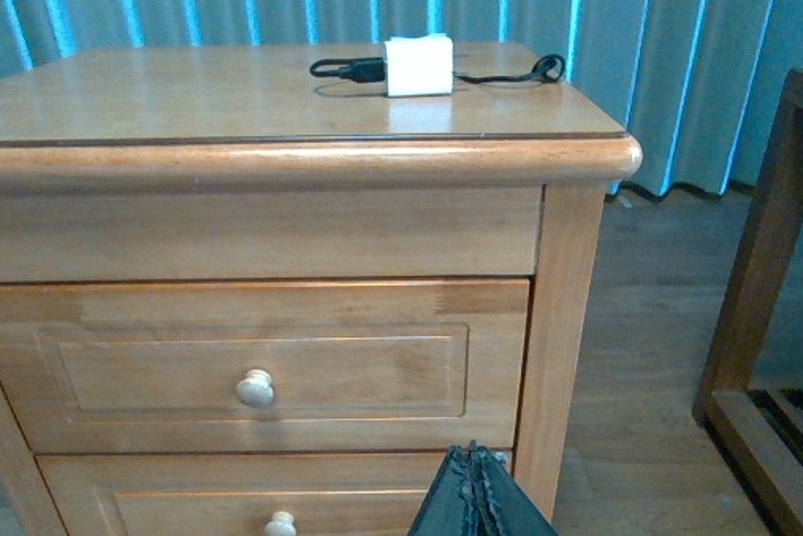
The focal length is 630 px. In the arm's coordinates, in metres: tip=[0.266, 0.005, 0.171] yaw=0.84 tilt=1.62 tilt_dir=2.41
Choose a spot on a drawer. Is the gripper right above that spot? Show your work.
Drawer: at (251, 368)
Going straight down, the gripper lands: below the picture
Offset right in the picture ≈ -0.119 m
Offset up in the picture ≈ 0.299 m
Picture right, in the arm's axes = (cos(yaw), sin(yaw)) = (cos(0.84), sin(0.84)) = (0.667, 0.745)
Picture up, in the arm's axes = (-sin(yaw), cos(yaw)) = (-0.745, 0.667)
Move = offset right × picture right + offset up × picture up = -0.119 × (0.667, 0.745) + 0.299 × (-0.745, 0.667) = (-0.302, 0.111) m
Goal = tip + move = (0.266, 0.005) + (-0.302, 0.111) = (-0.036, 0.116) m
Distance to move = √((-0.302)² + 0.111²) = 0.322 m
Lined up (within 0.02 m)? 0.322 ≥ 0.02, so no
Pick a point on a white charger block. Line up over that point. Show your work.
White charger block: at (417, 65)
Going straight down, the gripper lands: below the picture
Offset right in the picture ≈ 0.004 m
Offset up in the picture ≈ 0.393 m
Picture right, in the arm's axes = (cos(yaw), sin(yaw)) = (cos(0.84), sin(0.84)) = (0.667, 0.745)
Picture up, in the arm's axes = (-sin(yaw), cos(yaw)) = (-0.745, 0.667)
Move = offset right × picture right + offset up × picture up = 0.004 × (0.667, 0.745) + 0.393 × (-0.745, 0.667) = (-0.290, 0.265) m
Goal = tip + move = (0.266, 0.005) + (-0.290, 0.265) = (-0.024, 0.270) m
Distance to move = √((-0.290)² + 0.265²) = 0.393 m
Lined up already (within 0.02 m)? 0.393 ≥ 0.02, so no
